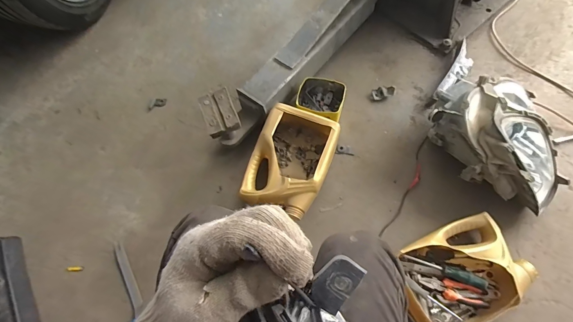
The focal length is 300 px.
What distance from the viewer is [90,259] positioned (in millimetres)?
801

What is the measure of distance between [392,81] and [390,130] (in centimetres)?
20.1

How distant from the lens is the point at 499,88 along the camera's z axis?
2.423 feet

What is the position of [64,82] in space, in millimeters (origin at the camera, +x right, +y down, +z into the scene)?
(-772, -272, 1056)

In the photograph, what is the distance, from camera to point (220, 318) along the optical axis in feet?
0.59

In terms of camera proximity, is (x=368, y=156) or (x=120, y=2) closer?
(x=368, y=156)

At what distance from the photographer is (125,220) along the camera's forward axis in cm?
85.3

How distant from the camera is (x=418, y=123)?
0.92m

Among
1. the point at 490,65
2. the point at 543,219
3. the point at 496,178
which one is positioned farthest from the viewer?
the point at 490,65

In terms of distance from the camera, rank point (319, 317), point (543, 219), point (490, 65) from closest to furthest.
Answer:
point (319, 317)
point (543, 219)
point (490, 65)

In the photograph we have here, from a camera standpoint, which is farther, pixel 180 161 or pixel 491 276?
pixel 180 161

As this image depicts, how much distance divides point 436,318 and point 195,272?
71.0 centimetres

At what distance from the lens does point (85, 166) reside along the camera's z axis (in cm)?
93.3

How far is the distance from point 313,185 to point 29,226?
0.84 metres

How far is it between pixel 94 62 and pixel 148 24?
23.8 cm

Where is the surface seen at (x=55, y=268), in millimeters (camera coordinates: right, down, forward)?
(-594, 278, 782)

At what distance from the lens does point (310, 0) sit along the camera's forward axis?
1160 millimetres

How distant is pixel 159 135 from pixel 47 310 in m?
0.53

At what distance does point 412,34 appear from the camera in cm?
106.4

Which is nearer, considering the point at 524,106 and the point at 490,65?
the point at 524,106

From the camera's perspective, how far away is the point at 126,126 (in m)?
0.97

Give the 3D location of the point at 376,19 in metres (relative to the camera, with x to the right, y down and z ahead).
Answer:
(0.324, -0.510, 1.081)

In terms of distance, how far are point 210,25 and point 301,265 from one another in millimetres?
1170
